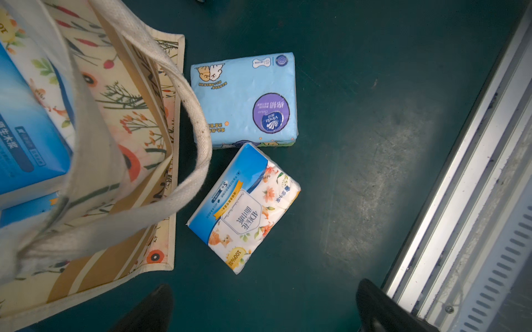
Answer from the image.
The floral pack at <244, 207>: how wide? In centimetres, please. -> My estimate is 8.3 cm.
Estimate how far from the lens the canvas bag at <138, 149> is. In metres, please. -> Depth: 0.144 m.
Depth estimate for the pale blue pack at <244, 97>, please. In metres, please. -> 0.234 m.
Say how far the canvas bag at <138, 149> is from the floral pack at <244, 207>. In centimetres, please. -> Around 11.9 cm, point to point.
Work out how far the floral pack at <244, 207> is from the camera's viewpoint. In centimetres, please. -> It's about 21.9 cm away.
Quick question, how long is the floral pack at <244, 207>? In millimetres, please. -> I'd say 124 mm.
